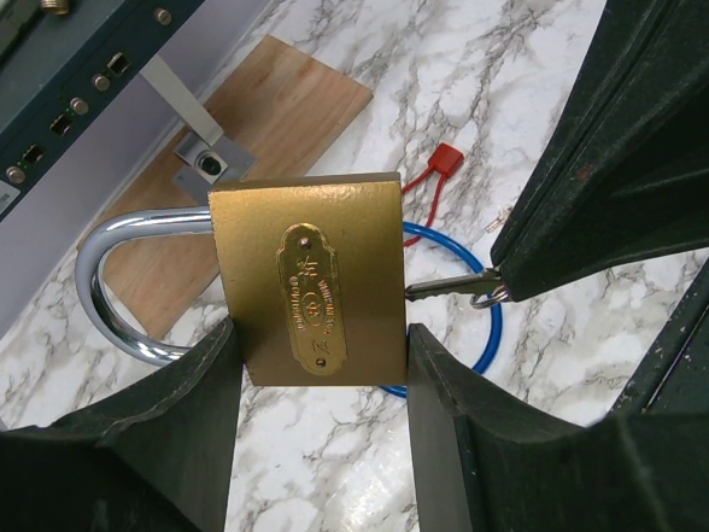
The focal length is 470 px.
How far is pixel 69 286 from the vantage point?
69.4 centimetres

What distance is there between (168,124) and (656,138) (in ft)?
2.485

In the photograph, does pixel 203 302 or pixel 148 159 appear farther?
pixel 148 159

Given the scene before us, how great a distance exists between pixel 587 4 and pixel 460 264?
0.389m

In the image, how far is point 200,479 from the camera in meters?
0.090

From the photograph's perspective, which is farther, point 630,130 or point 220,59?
point 220,59

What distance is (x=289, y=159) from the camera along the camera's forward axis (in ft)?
2.116

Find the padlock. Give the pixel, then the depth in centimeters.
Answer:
(310,286), 12.7 centimeters

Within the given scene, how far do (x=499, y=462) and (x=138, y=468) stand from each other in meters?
0.047

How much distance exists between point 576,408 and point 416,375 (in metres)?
0.429

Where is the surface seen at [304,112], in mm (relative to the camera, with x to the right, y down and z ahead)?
(-70, -215, 665)

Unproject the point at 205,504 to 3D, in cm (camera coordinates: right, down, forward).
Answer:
(-3.0, 4.8, 9.2)

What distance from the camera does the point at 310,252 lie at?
123 millimetres

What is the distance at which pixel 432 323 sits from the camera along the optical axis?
20.86 inches

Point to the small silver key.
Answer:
[446,288]

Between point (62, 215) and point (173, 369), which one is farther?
point (62, 215)

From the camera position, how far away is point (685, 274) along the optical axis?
18.78 inches

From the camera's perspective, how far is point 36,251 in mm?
688

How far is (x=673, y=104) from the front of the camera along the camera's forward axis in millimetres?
92
